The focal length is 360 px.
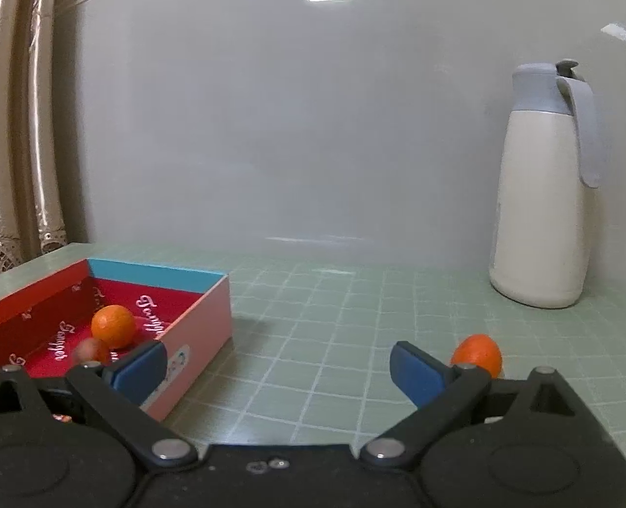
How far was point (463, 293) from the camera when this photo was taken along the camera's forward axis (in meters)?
0.395

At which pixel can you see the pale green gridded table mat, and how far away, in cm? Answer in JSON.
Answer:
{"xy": [338, 318], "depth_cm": 34.4}

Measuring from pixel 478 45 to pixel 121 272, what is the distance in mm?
516

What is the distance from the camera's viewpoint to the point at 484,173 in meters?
0.444

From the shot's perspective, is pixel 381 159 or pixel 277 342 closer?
pixel 277 342

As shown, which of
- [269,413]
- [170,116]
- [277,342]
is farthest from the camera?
[170,116]

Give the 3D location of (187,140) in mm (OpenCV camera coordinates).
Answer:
(-200, -185, 543)

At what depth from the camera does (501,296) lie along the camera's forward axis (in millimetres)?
382

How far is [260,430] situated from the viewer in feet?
0.661

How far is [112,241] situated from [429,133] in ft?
1.966

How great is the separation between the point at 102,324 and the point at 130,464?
0.252 meters

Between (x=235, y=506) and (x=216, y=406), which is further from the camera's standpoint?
(x=216, y=406)

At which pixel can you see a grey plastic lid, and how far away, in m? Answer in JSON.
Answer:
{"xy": [539, 91], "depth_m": 0.299}

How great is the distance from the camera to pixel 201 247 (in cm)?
58.6

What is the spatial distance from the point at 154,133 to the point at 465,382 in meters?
0.613

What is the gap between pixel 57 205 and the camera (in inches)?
23.28

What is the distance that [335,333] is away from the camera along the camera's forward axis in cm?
31.7

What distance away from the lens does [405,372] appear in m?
0.117

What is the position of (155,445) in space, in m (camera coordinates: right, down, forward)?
(-0.027, 0.034, 0.054)
